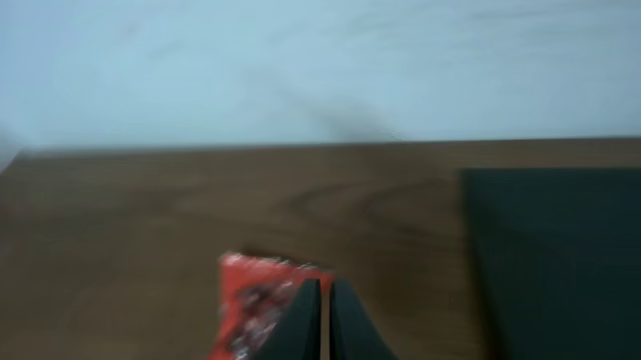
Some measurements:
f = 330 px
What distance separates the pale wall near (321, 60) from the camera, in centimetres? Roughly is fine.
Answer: Around 39 cm.
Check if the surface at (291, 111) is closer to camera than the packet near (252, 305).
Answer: Nope.
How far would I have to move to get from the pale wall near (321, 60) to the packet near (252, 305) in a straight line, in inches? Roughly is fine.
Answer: Around 11 in.
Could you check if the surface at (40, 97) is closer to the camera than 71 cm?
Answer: Yep.
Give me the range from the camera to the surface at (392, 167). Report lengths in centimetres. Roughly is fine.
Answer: Around 42 cm.
